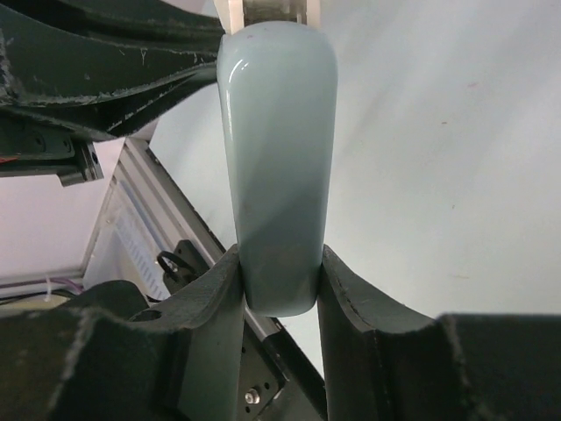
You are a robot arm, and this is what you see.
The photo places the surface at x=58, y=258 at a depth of 0.578 meters.
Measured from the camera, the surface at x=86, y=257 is 0.605 meters away.
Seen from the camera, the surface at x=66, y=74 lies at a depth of 0.107 meters.
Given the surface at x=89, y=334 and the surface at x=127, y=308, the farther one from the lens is the surface at x=127, y=308.
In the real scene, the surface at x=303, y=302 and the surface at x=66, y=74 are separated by 0.110 meters, point to point.
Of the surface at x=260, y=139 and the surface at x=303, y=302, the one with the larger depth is the surface at x=303, y=302.
